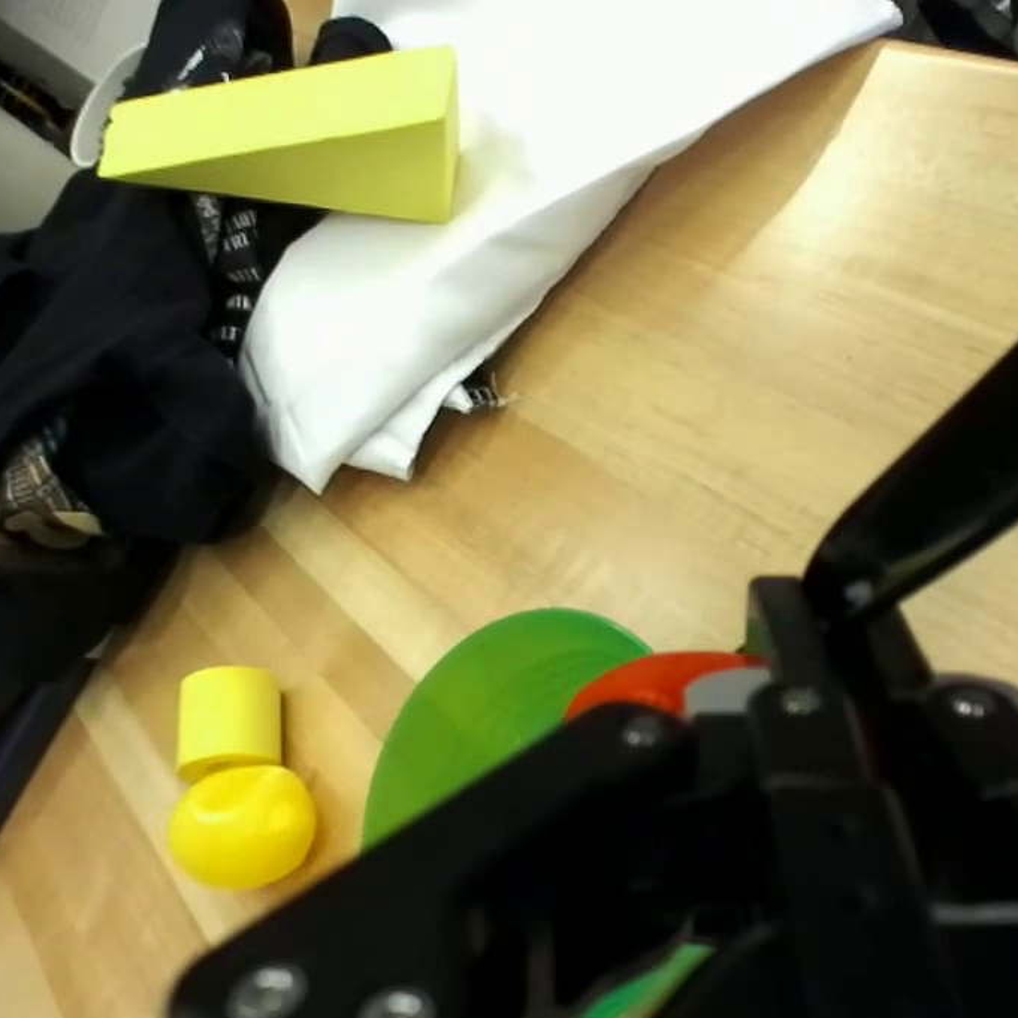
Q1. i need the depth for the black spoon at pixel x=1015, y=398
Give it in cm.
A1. 11.3 cm

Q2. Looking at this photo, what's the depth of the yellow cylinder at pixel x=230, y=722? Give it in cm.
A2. 41.4 cm

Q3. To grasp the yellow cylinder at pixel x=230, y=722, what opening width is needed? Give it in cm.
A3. 3.8 cm

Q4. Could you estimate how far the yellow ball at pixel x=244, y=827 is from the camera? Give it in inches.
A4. 15.0 in

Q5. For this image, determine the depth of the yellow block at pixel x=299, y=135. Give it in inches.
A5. 16.9 in

